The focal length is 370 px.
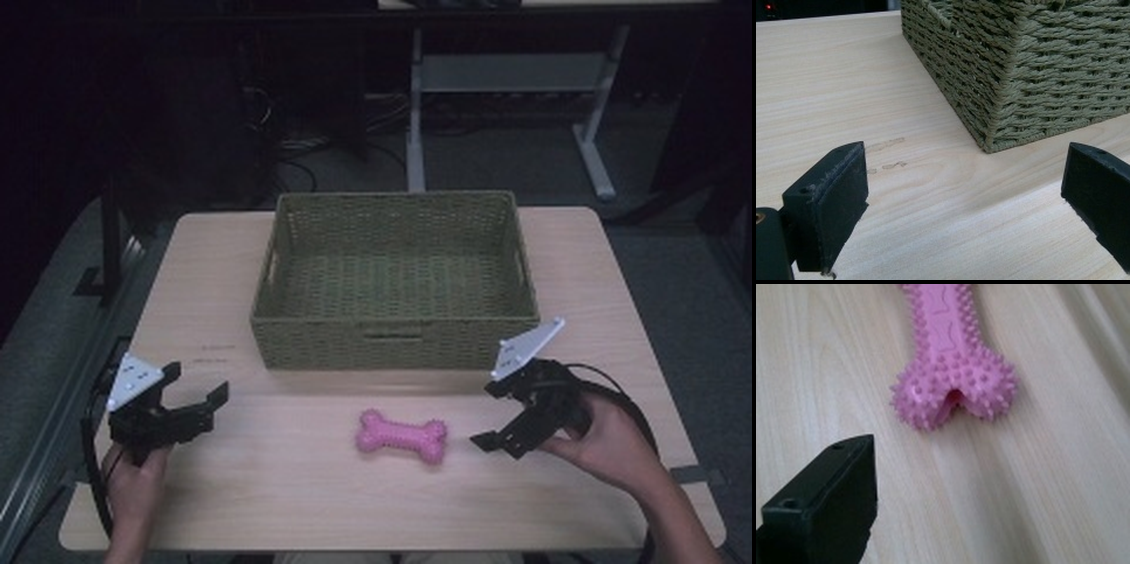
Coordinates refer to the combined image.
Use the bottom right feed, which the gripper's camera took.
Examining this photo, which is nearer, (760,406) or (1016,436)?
(1016,436)

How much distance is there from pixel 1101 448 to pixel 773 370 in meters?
0.180

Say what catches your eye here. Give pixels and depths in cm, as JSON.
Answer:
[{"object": "toy", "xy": [944, 329], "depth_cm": 17.3}]

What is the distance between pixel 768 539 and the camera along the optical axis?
6.7cm

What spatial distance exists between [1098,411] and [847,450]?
0.133m

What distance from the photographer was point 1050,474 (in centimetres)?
17.1

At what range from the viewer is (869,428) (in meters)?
0.194

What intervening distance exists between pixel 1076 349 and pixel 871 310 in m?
0.117

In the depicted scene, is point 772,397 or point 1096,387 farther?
point 772,397

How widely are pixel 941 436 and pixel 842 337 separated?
3.28 inches

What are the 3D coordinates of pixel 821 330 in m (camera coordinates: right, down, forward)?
(-0.069, -0.053, 0.218)

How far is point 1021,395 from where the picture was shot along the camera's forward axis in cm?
18.6

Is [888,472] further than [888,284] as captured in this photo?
No

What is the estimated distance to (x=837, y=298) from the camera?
0.224 meters

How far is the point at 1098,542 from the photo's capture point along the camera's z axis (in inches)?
6.22

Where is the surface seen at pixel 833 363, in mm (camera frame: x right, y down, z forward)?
(-60, -33, 210)

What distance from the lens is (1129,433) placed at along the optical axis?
0.171 m

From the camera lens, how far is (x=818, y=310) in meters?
0.223
